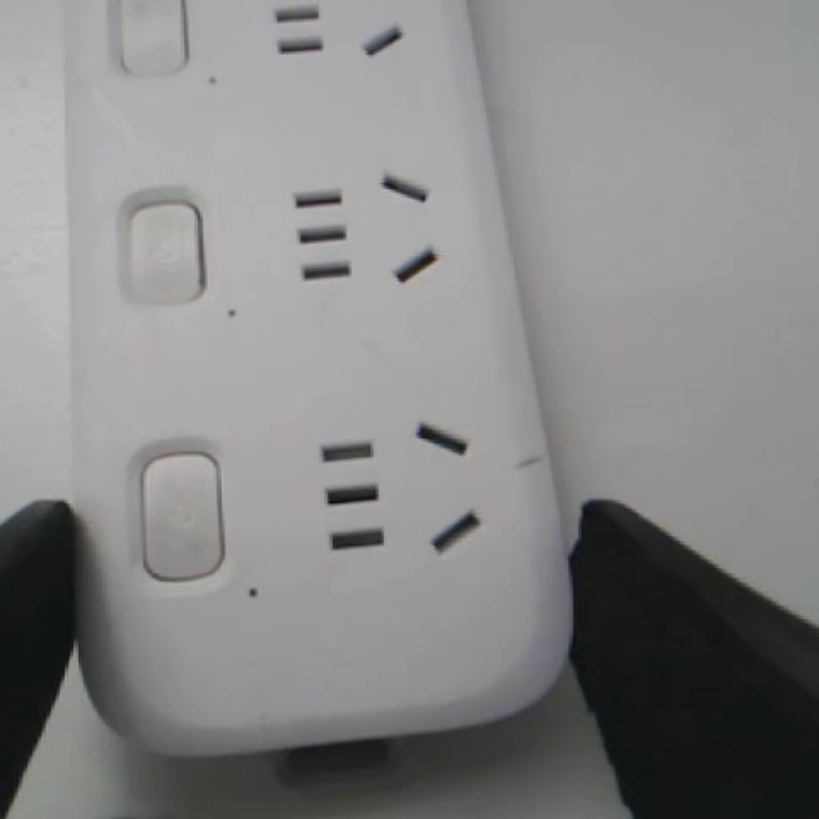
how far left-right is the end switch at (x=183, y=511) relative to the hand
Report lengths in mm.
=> Left 20 mm
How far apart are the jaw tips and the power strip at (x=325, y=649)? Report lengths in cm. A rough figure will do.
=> About 1 cm
